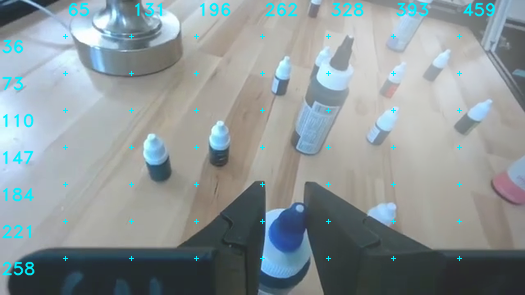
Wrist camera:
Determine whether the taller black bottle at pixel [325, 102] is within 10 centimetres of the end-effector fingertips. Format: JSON {"value": false}
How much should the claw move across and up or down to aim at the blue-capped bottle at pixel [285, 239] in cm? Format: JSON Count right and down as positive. {"right_cm": -0.2, "down_cm": 1.3}
